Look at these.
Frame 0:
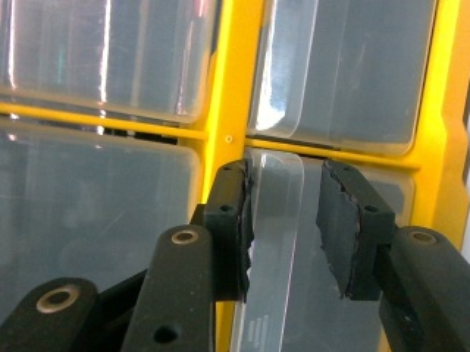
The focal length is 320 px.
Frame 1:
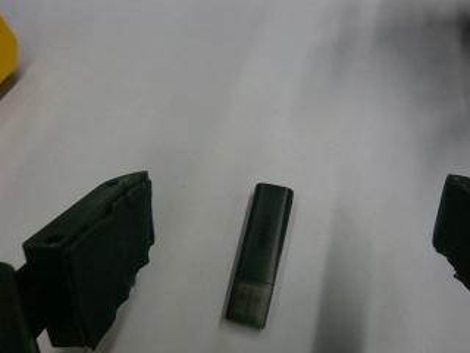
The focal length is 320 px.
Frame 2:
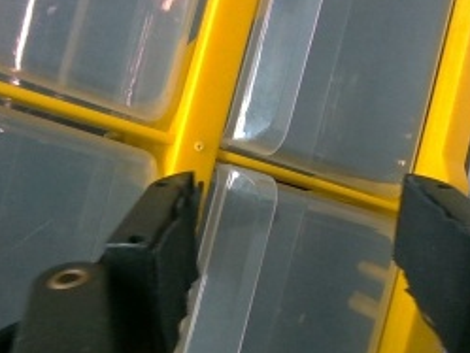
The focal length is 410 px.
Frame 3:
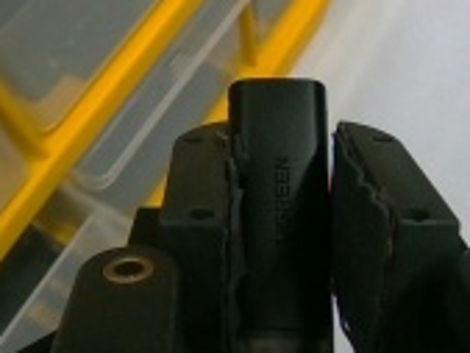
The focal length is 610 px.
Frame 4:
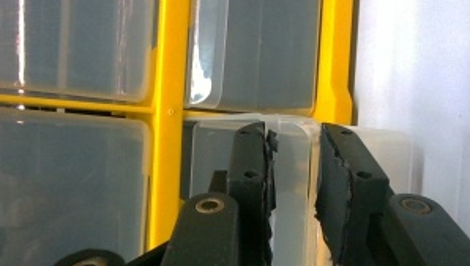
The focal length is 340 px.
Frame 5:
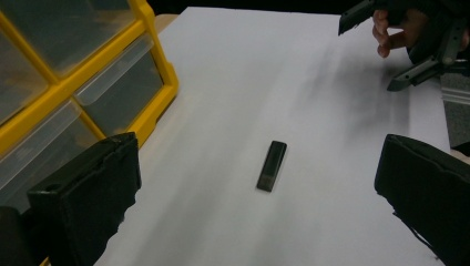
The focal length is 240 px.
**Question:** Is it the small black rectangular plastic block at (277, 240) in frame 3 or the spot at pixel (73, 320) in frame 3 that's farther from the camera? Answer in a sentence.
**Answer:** The small black rectangular plastic block at (277, 240) in frame 3 is the farther one.

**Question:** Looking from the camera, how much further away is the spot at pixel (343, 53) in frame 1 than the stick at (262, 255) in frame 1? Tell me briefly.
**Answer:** Just about 8.4 cm.

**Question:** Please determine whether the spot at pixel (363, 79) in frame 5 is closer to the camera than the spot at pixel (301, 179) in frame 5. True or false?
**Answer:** false

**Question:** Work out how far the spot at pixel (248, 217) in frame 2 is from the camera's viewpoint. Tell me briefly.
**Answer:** Roughly 11.2 cm from the viewpoint.

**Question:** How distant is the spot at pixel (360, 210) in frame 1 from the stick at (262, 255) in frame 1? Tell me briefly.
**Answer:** About 5.5 cm.

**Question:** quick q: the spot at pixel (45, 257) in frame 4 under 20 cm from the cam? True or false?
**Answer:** true

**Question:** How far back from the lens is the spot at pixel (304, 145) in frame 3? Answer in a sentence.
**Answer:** The spot at pixel (304, 145) in frame 3 sits about 9.2 cm away.

